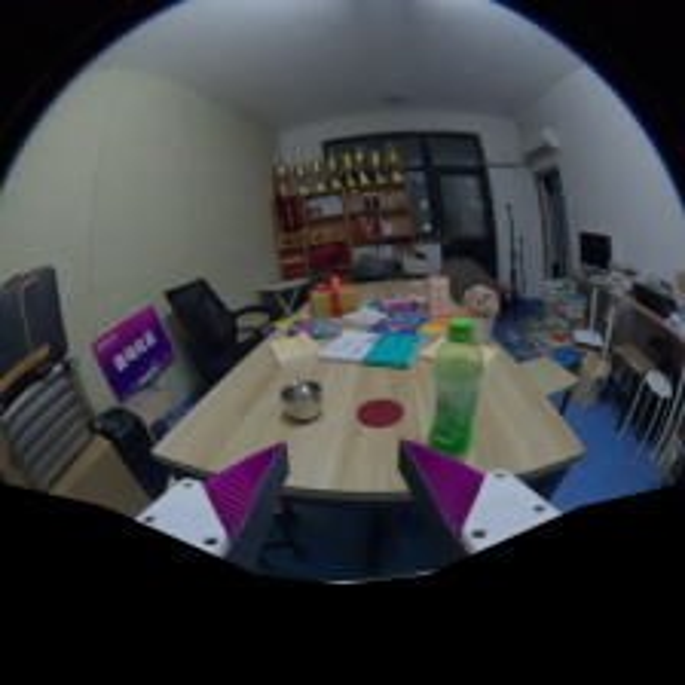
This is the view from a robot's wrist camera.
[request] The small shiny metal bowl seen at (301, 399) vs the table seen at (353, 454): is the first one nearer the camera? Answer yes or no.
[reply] no
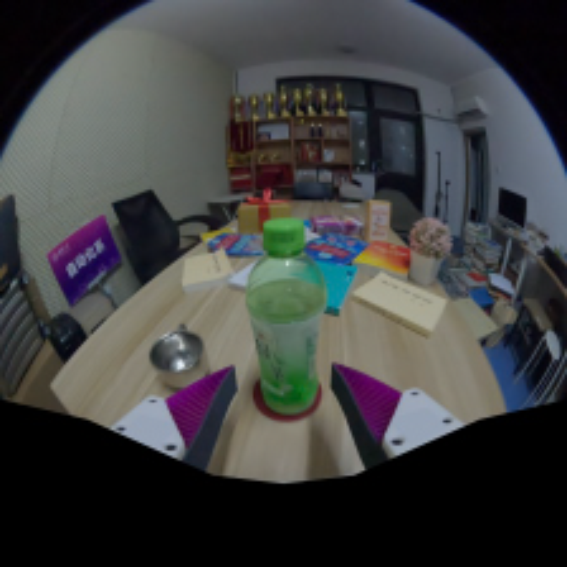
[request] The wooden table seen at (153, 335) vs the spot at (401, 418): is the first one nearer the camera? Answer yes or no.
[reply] no
